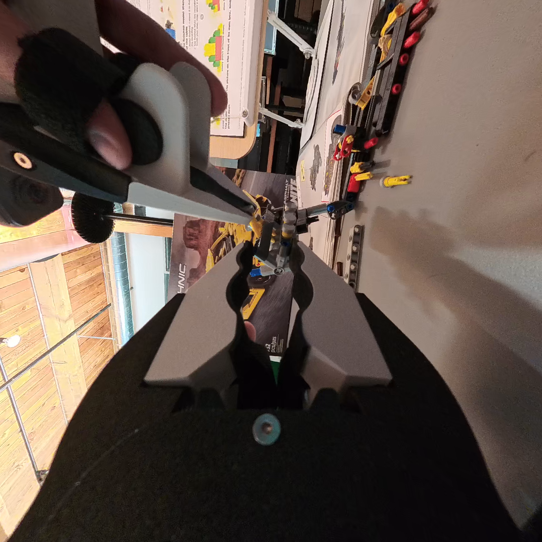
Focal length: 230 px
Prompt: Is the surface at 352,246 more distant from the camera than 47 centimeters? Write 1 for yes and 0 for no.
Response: 0

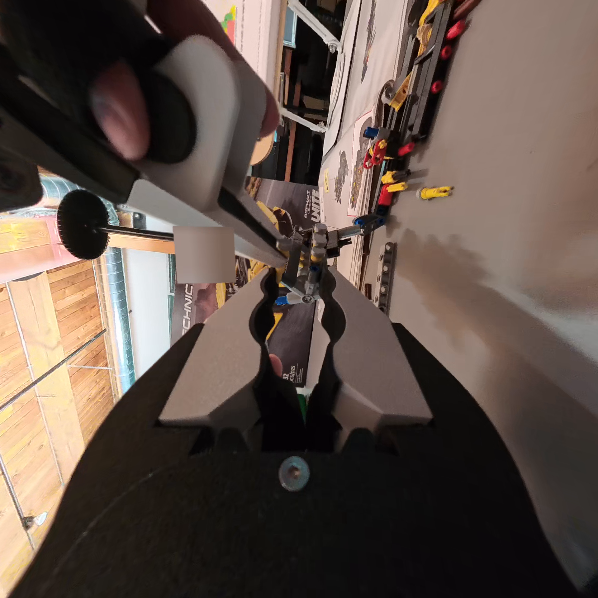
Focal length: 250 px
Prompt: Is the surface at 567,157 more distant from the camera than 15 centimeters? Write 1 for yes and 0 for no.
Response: 0

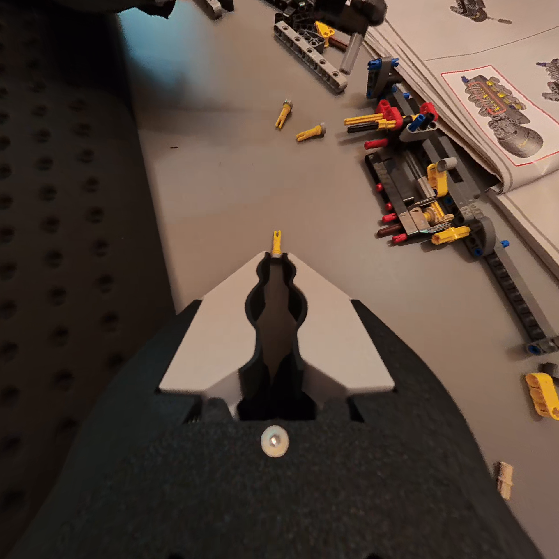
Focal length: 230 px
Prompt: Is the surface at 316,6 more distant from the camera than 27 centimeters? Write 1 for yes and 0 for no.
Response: 0

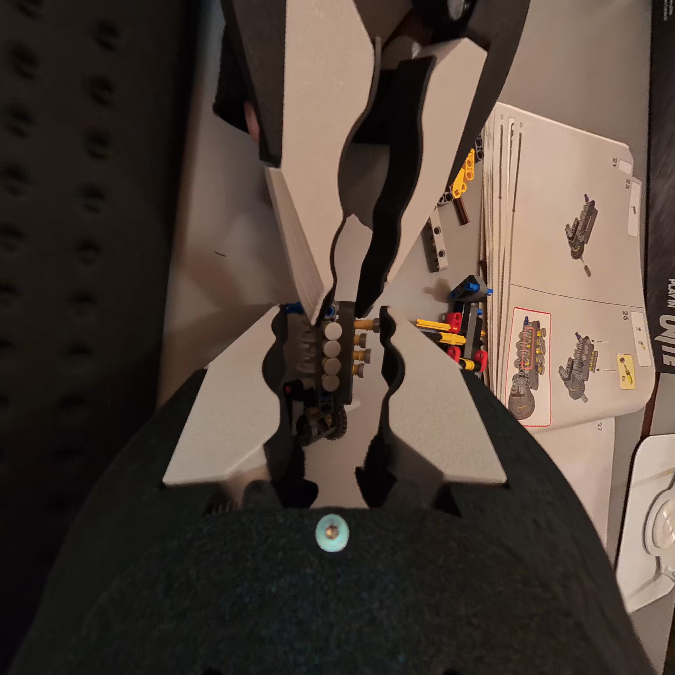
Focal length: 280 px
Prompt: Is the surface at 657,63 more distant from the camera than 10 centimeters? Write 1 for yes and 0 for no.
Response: 1

